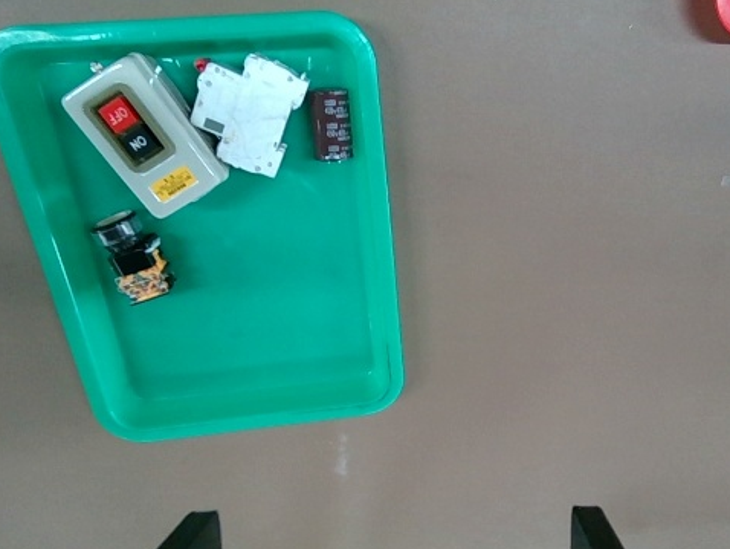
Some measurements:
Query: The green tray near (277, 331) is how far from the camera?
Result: 20.4 inches
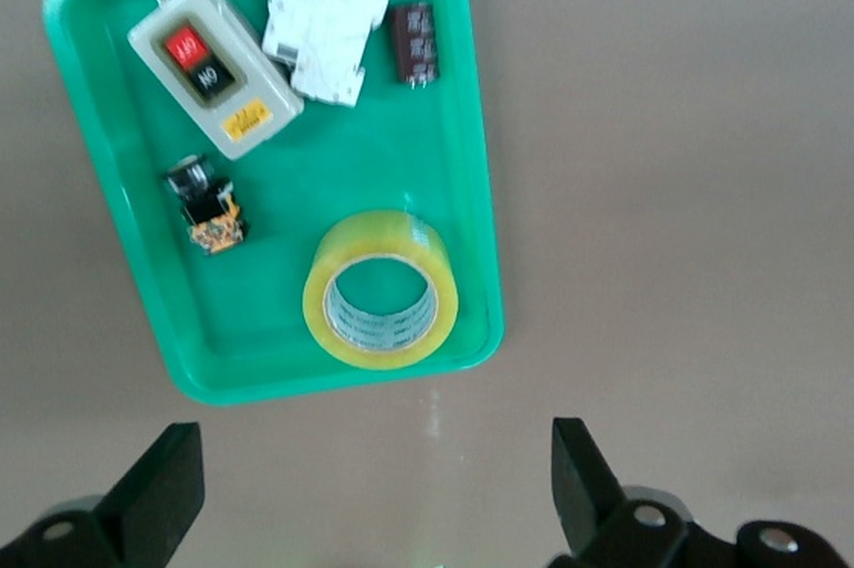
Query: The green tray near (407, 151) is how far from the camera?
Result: 17.1 inches
